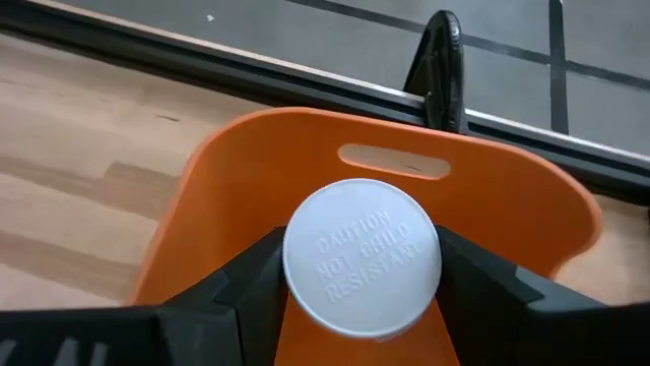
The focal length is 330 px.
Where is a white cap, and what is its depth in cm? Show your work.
Position in the image: (362, 262)
Opposite edges: (355, 337), (368, 179)
Span in the image = √((368 − 355)² + (337 − 179)²) = 159 px
True span ≈ 4.3 cm
Distance from the camera = focal length × true span ÷ span in the image = 330 × 4.3 ÷ 159 = 8.9 cm
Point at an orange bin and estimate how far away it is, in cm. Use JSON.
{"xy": [506, 199], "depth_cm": 14.3}
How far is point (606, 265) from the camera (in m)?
0.197
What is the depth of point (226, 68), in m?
0.235
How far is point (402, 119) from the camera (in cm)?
23.3
